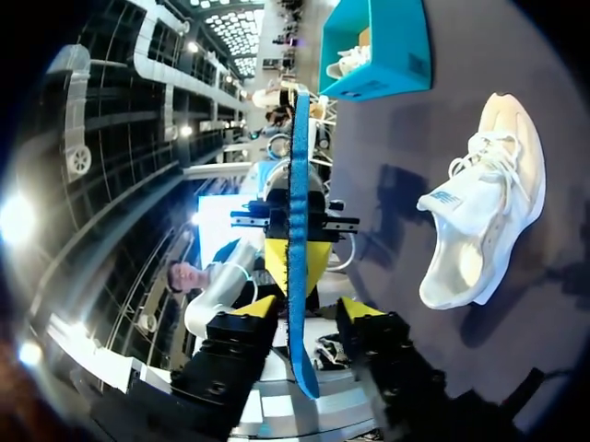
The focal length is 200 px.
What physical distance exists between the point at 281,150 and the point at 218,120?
554.7cm

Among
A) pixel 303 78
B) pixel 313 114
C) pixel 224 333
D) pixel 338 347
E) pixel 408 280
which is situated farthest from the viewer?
pixel 303 78

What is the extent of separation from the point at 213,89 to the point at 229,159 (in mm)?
3327

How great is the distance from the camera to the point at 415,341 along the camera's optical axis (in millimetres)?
332

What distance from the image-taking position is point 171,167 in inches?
212.05

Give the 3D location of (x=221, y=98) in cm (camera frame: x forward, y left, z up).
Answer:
(618.3, 358.7, 534.7)

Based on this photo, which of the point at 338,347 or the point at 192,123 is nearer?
the point at 338,347

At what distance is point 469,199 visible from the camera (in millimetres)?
115

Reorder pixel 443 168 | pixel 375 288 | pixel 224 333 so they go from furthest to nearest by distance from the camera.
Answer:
pixel 375 288
pixel 443 168
pixel 224 333

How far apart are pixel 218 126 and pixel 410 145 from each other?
27.354ft

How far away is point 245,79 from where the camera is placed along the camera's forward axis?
5759 millimetres

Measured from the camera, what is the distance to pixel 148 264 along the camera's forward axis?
13.813ft

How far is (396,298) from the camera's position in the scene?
0.423 m

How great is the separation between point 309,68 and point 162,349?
913.7 centimetres

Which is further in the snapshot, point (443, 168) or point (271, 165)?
point (271, 165)

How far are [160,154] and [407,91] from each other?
6.977 metres

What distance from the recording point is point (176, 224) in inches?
225.96

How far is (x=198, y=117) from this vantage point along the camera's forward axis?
595.0 centimetres

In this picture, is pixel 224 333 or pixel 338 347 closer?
pixel 224 333

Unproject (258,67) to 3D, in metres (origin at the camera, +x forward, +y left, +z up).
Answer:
(5.389, 1.890, 6.079)

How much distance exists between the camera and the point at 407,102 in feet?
1.087

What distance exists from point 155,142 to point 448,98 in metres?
6.955

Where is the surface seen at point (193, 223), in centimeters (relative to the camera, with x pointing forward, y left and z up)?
(654.3, 442.2, 12.4)
